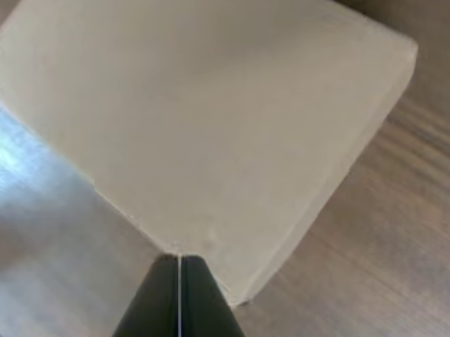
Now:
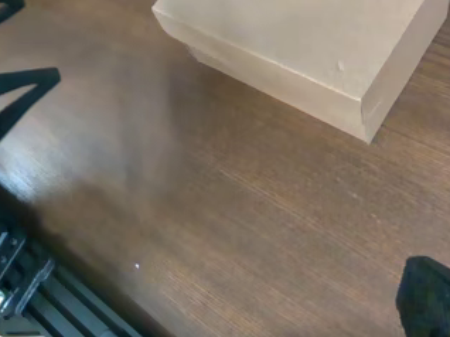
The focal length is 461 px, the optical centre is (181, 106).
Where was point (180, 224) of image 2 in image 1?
[72, 311]
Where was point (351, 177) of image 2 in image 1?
hidden
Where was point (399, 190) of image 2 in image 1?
[311, 314]
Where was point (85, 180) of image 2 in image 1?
out of view
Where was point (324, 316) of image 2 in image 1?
out of view
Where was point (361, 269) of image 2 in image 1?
out of view
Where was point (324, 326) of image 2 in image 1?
out of view
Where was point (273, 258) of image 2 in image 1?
out of view
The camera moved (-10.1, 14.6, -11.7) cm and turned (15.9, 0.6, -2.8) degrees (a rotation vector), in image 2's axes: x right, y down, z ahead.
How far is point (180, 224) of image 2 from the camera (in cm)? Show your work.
In image 1: (72, 311)
Lens distortion: small
Without the rotation = (72, 311) rotated by (-15.9, -0.6, 2.8) degrees = (30, 485)
Parallax in y = 485 - 224 = 261 px
Pixels from centre = 485 - 106 = 379 px
Depth = (focal length * move down - pixels from centre * move ahead) / parallax = (461 * 14.6 - 379 * (-11.7)) / 261 = (6730.6 - (-4434.3)) / 261 = 11164.9 / 261 = 42.8 cm
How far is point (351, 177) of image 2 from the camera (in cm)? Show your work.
In image 1: hidden, so can't triangulate
Depth ~ 38.0 cm
